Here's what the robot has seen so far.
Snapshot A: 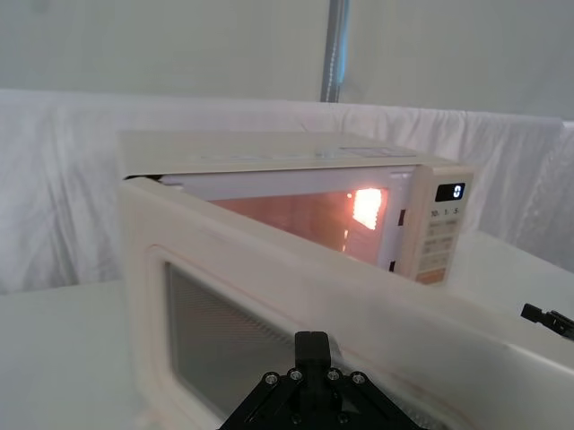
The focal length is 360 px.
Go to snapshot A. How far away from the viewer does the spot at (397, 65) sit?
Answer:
40.0 inches
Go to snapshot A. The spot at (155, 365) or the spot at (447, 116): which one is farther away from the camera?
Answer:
the spot at (447, 116)
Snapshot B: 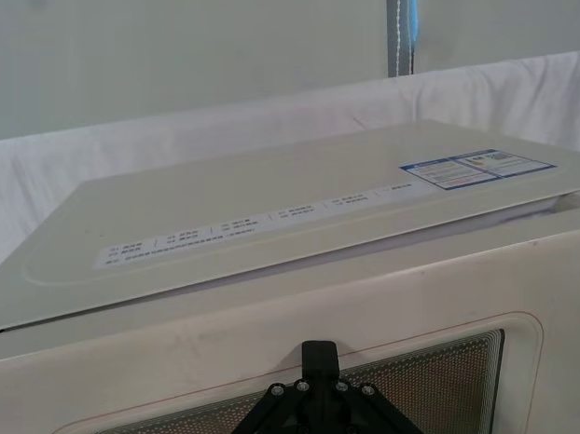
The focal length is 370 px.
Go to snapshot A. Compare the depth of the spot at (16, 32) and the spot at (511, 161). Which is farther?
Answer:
the spot at (511, 161)
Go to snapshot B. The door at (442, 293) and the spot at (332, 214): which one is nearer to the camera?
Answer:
the door at (442, 293)
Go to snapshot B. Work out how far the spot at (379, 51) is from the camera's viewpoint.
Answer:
28.2 inches
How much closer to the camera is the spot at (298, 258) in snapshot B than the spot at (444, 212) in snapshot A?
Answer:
11.2 inches
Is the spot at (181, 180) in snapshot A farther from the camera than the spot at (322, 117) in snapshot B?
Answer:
no
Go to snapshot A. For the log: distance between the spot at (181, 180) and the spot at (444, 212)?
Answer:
13.5 inches
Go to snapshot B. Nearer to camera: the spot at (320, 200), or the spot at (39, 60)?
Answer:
the spot at (320, 200)
